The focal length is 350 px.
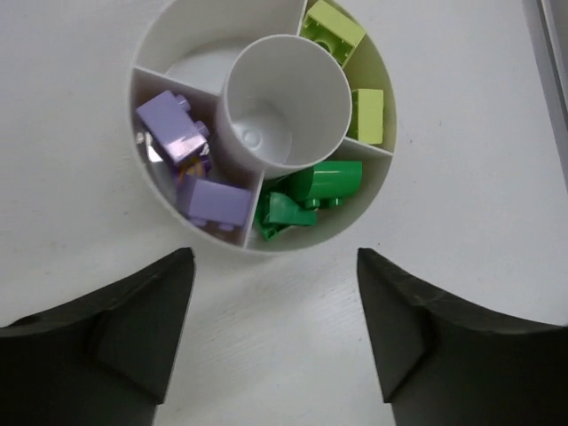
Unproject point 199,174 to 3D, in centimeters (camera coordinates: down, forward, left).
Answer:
(-2.4, 18.9, 4.7)

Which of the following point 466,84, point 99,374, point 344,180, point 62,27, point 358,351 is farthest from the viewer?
point 466,84

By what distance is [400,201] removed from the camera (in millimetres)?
315

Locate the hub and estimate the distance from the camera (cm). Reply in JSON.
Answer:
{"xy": [284, 98], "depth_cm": 21.2}

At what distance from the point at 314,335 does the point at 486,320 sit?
0.24 m

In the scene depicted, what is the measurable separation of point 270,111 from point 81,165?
13.7cm

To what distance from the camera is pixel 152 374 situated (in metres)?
0.11

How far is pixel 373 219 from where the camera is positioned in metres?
0.31

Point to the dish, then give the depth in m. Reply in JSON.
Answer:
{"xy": [186, 40], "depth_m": 0.213}

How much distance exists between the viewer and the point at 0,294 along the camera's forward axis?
0.23m

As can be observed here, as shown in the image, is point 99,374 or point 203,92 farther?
point 203,92

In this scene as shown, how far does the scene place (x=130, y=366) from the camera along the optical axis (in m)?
0.09

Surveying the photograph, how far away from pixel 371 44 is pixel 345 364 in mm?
252

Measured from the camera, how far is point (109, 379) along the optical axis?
0.270 feet

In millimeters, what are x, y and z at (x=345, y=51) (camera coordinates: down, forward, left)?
(-91, 188, -32)

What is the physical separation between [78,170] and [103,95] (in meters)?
0.06

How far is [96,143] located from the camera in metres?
0.24

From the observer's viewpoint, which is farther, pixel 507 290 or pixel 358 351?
pixel 507 290

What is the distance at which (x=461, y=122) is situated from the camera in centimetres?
33.3
